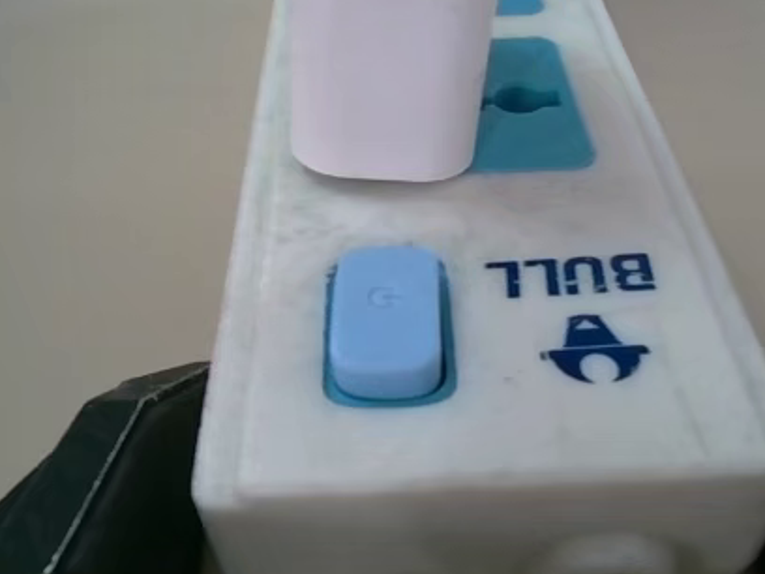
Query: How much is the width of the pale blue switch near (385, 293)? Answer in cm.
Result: approx. 1.1 centimetres
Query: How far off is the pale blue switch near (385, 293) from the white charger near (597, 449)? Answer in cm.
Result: approx. 2.5 centimetres
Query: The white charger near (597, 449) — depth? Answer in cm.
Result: approx. 6.5 centimetres
